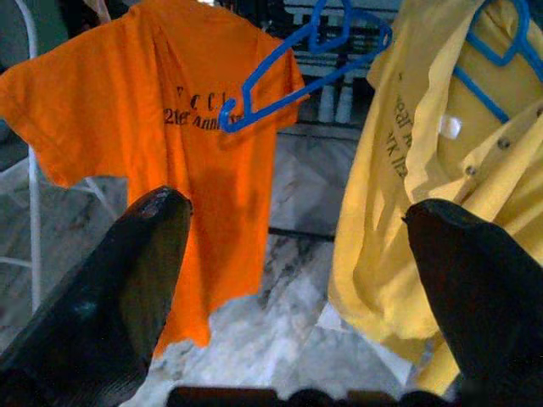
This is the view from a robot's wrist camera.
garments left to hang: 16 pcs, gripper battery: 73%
I'd like to know the distance between the orange T-shirt near (x=170, y=170) and pixel (x=21, y=73).

About 7.4 inches.

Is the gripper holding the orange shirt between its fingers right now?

No, the jaws are open

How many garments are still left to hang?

There are 16 garments left to hang.

The orange T-shirt near (x=170, y=170) is how far from the camera?

About 18.2 inches.

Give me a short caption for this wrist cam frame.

Gripper fingers in front of an orange T-shirt and a yellow garment, with blue hangers in view.

Give me the depth of pixel (x=244, y=222).

About 24.8 inches.

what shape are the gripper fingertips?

Tapered, with rounded tips

